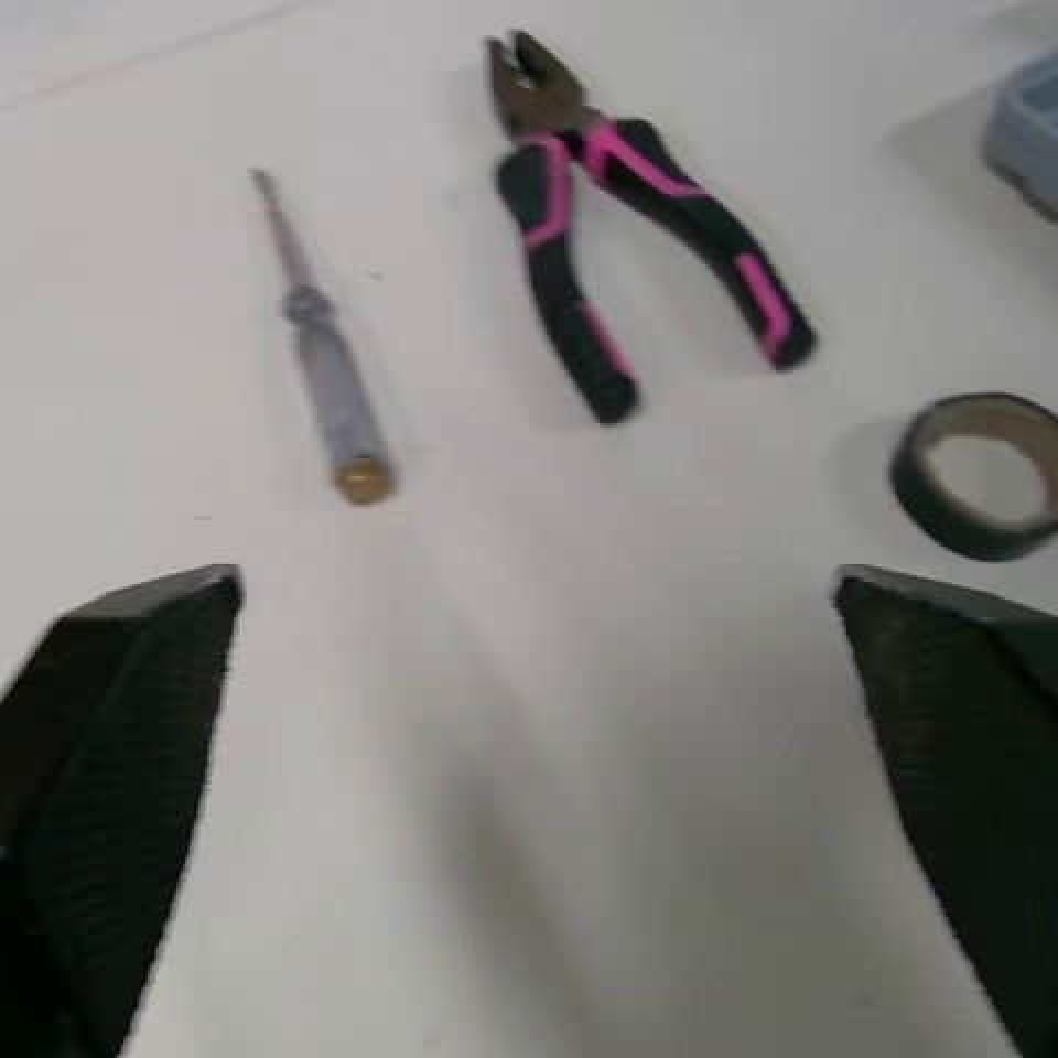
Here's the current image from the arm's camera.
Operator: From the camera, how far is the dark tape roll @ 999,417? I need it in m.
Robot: 0.213 meters, roughly.
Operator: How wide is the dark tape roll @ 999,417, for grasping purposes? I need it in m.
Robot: My estimate is 0.040 meters.
